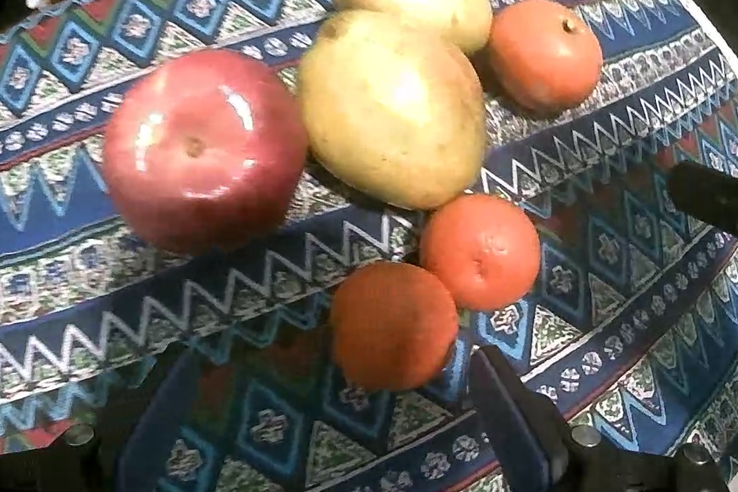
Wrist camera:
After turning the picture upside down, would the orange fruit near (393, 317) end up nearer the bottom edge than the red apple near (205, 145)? no
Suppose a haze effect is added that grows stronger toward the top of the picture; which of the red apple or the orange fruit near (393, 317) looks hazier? the red apple
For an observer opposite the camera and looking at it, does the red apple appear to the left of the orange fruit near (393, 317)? no
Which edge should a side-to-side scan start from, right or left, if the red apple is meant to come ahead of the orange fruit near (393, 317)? left
